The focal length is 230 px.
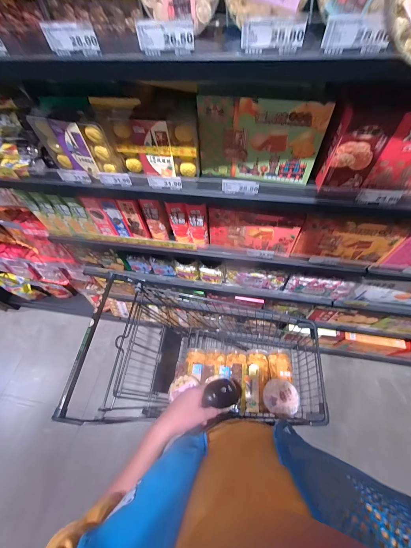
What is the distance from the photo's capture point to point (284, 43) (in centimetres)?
34.9

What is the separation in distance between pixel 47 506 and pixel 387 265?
2.430m

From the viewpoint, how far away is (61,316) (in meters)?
1.859

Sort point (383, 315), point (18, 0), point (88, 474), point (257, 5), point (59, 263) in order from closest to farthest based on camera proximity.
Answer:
point (257, 5) < point (18, 0) < point (383, 315) < point (59, 263) < point (88, 474)

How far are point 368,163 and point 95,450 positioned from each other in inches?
85.19

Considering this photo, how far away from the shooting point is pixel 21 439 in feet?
5.363

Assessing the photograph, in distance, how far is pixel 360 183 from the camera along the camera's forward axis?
54.4 centimetres

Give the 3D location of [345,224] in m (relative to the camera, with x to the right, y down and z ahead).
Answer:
(0.401, -0.141, 0.664)

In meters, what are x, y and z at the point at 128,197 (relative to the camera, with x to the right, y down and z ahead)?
(-0.237, -0.236, 0.716)

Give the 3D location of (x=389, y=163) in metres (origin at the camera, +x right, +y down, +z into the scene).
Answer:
(0.397, -0.239, 0.499)

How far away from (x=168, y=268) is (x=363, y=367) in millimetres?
1541

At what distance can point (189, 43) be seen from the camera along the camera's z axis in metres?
0.367

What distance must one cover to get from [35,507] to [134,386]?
104.1 cm

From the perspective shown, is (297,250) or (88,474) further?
(88,474)

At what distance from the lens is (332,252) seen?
2.487 feet

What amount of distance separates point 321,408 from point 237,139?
2.778ft

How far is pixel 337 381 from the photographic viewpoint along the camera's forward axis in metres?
1.534

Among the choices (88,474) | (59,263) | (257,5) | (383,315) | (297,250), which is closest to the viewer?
(257,5)

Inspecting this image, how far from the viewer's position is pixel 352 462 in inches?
53.53

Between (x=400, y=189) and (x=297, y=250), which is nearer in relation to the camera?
(x=400, y=189)

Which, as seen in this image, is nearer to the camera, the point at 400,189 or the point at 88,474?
the point at 400,189

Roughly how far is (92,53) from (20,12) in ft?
0.629

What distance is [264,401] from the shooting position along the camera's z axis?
936 millimetres
